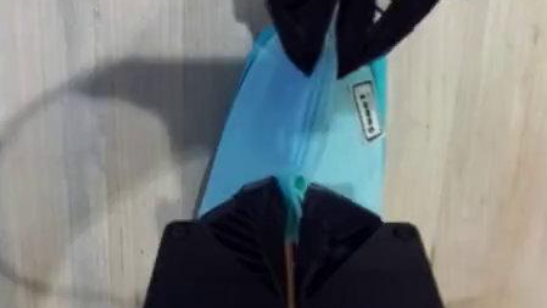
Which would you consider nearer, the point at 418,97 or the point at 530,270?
the point at 418,97

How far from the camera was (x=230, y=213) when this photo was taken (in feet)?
0.575

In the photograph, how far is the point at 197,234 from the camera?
0.535 ft

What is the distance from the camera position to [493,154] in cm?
31.6

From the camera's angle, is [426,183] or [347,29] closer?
[347,29]

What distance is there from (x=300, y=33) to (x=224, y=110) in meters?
0.092

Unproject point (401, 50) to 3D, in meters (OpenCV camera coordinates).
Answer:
(0.083, -0.067, 0.289)

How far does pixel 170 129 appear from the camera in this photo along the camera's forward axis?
0.905 feet

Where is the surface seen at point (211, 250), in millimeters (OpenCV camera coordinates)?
(-22, 34, 155)

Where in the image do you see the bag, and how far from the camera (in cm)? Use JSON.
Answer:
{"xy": [283, 124], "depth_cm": 22.1}

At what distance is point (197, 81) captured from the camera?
273mm

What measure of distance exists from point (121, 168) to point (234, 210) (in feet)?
0.415

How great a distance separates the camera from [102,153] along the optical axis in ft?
0.894

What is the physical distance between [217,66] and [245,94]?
0.030 metres

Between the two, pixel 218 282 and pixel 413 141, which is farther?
pixel 413 141

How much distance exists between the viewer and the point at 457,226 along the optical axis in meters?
0.324

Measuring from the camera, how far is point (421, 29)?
28.9 centimetres

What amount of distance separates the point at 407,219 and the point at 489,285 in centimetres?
9.5
